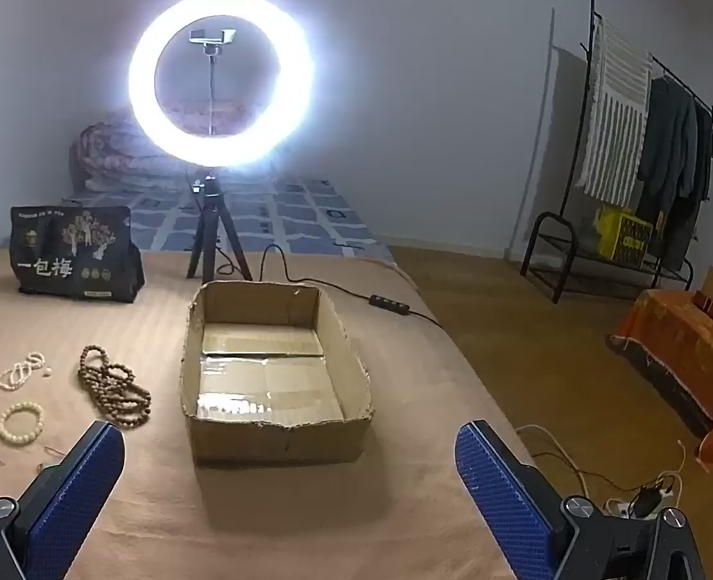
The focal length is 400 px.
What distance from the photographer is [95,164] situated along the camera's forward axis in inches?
42.11

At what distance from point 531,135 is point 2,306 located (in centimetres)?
233.6

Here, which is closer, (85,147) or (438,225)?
(85,147)

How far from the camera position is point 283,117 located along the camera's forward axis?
496mm

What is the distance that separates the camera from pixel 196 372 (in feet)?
1.316

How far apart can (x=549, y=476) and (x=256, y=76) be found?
0.990 m

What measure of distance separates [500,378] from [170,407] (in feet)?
3.342

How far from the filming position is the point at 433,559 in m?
0.271

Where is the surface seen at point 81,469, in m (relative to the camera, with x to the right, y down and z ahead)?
(-0.063, 0.042, 0.069)

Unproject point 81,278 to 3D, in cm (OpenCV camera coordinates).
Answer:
(-41.9, -2.3, 50.1)

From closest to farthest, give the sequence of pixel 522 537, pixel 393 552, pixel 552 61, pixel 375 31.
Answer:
pixel 522 537 → pixel 393 552 → pixel 375 31 → pixel 552 61

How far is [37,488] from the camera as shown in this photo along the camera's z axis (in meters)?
0.057

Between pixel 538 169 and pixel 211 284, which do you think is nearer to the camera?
pixel 211 284

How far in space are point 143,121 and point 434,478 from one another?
1.937 feet

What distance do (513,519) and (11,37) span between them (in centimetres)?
120.4

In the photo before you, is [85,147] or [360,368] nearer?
[360,368]

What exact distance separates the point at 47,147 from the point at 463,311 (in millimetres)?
1579

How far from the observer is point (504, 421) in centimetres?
46.0

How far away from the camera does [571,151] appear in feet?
6.694

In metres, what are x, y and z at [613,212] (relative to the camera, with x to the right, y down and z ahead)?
(1.439, -0.433, 1.819)

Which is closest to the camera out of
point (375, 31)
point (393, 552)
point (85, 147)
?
point (393, 552)

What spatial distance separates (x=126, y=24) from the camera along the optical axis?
1.169 metres

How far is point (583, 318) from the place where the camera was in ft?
5.499
